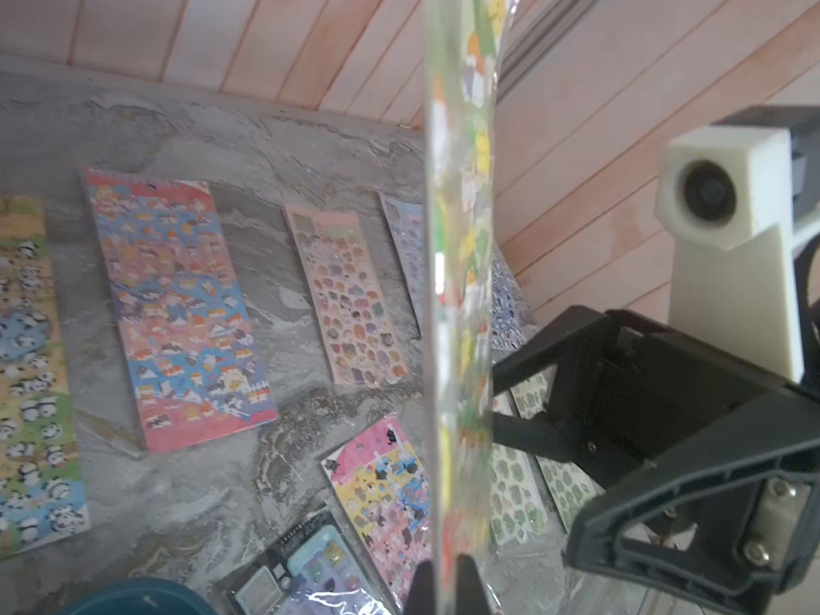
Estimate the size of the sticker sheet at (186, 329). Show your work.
True size ≈ 21.4 cm
Edge pixels: (149, 179), (214, 438)
Size in pixels = √((214 − 149)² + (438 − 179)²) = 267 px
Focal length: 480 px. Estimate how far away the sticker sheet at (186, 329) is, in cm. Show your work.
Depth = focal length × true size ÷ size in pixels = 480 × 21.4 ÷ 267 = 38.5 cm
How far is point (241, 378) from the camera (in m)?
0.385
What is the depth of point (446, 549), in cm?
8.2
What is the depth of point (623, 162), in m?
0.705
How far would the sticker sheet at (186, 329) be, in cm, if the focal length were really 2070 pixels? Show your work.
Depth = focal length × true size ÷ size in pixels = 2070 × 21.4 ÷ 267 = 165.9 cm
